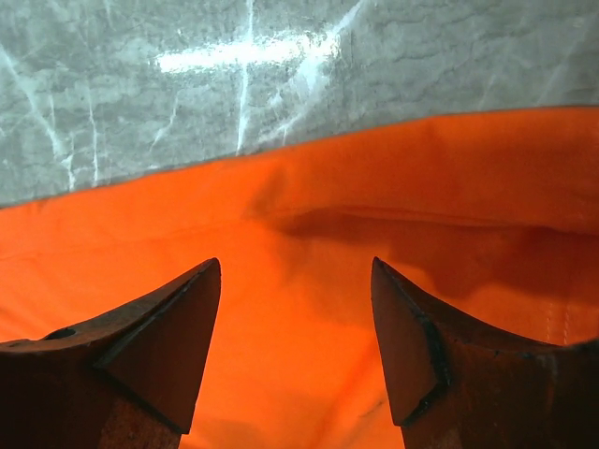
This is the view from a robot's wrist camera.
farther target (the spot at pixel (x=417, y=118), the spot at pixel (x=163, y=244))	the spot at pixel (x=163, y=244)
depth reading for the spot at pixel (x=287, y=235)	17 centimeters
viewer distance to the spot at pixel (x=553, y=195)	13 centimeters
extra camera distance the spot at pixel (x=41, y=249) compared to the spot at pixel (x=312, y=176)	8 centimeters
depth of the spot at pixel (x=21, y=252)	23 centimeters
